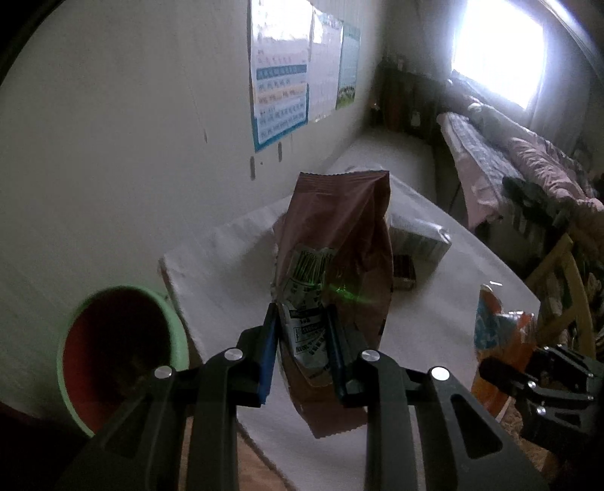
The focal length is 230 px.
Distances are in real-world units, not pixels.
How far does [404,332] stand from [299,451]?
0.19 metres

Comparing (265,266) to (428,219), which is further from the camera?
(428,219)

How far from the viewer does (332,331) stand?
93mm

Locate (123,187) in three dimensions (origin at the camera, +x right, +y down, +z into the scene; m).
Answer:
(-0.344, -0.131, 0.337)

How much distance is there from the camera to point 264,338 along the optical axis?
0.287 feet

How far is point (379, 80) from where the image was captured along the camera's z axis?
1.78 metres

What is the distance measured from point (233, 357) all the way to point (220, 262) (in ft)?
0.91

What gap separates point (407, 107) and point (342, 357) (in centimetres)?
261.7

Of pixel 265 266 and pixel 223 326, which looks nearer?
pixel 223 326

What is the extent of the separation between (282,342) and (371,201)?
0.263ft

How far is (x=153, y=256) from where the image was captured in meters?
0.47

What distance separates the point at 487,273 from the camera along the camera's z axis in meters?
0.34

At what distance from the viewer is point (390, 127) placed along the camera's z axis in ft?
6.65

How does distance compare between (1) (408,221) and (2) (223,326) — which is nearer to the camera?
(2) (223,326)

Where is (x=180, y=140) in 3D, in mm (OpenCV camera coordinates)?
(-270, -256, 418)

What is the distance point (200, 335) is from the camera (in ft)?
0.84

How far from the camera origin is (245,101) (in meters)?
0.54

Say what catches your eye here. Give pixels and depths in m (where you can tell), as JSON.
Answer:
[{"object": "wooden chair", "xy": [582, 299]}, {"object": "brown-pink snack bag", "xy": [336, 242], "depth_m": 0.110}, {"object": "bed", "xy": [521, 162]}, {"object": "white table", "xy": [227, 272], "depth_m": 0.323}]
